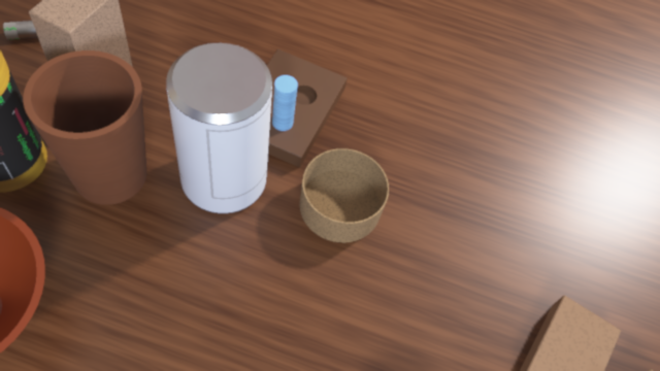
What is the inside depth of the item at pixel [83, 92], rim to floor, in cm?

10 cm

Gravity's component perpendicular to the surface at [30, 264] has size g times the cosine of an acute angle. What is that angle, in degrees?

58°

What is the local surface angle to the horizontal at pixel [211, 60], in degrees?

0°

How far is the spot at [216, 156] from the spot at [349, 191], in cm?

13 cm

